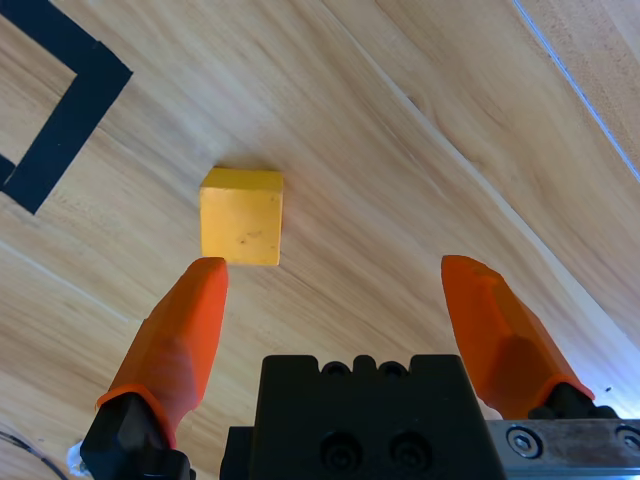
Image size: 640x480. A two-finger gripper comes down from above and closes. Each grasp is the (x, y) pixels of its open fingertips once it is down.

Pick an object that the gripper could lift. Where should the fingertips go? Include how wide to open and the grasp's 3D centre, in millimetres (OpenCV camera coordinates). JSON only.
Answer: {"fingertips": [[192, 206], [303, 209]], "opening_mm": 61, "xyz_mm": [-40, -23, 218]}

